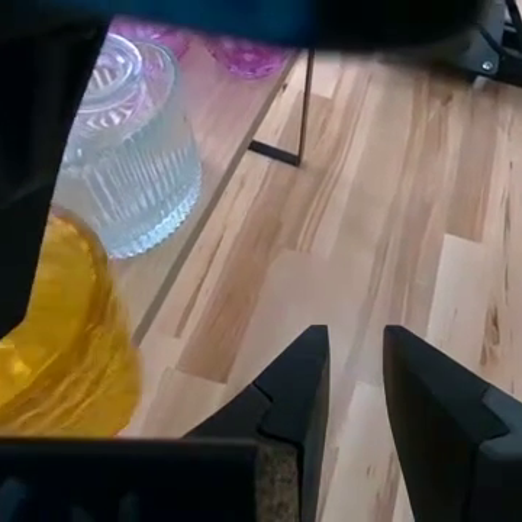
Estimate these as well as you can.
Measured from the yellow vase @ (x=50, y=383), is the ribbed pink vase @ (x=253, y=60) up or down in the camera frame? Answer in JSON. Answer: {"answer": "up"}
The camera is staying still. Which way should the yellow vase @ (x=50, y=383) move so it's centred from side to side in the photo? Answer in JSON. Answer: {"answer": "right"}
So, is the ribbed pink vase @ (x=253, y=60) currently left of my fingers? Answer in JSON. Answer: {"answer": true}
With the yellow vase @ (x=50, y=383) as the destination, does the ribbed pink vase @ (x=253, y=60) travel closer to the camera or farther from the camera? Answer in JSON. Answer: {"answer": "closer"}
